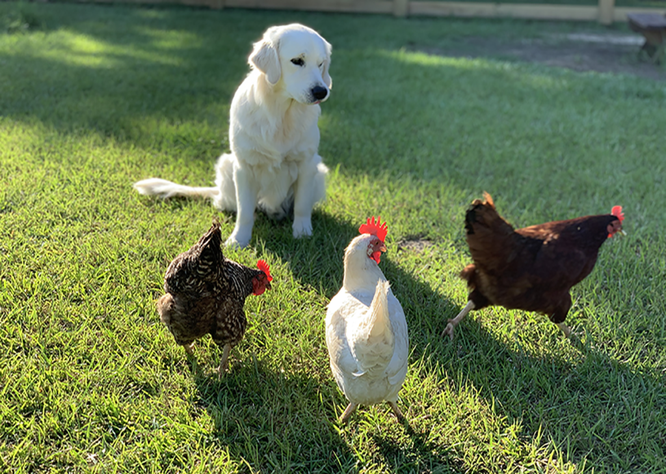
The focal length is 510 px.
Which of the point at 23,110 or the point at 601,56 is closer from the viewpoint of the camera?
the point at 23,110

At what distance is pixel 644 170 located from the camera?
4.98m

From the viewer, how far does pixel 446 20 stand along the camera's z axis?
12781 mm

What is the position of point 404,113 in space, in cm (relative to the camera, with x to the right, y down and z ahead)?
(91, -155, 643)

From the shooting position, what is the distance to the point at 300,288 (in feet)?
10.2

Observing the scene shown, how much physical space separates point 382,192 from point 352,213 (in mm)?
500

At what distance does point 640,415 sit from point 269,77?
8.84 feet

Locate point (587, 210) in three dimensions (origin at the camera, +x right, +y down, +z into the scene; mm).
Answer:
(2107, -218, 4219)

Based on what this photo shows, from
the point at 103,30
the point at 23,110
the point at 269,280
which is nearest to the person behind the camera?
the point at 269,280

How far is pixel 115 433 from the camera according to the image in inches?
85.3

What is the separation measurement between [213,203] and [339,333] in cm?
222

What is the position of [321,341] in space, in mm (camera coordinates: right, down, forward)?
(-60, 554, 2705)

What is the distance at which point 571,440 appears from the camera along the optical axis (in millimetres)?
2227

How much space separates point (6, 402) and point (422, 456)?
1.82m

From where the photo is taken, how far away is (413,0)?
13102 millimetres

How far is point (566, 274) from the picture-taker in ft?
8.29

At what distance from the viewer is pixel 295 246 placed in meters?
3.56

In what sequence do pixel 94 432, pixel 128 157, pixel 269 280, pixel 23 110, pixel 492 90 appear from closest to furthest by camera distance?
pixel 94 432, pixel 269 280, pixel 128 157, pixel 23 110, pixel 492 90

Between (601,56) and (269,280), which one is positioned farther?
(601,56)

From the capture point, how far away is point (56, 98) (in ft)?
19.7

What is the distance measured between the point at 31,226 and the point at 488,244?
298 cm

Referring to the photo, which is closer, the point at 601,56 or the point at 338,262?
the point at 338,262

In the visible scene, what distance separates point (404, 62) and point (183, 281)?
748 cm
